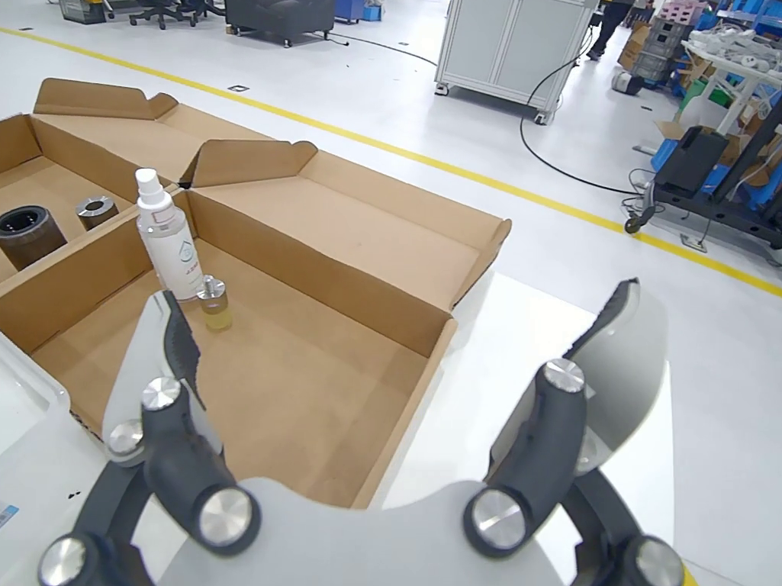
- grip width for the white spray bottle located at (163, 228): 4.0 centimetres.
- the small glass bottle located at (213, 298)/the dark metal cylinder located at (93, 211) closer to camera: The small glass bottle.
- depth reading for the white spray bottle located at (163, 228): 31.7 centimetres.
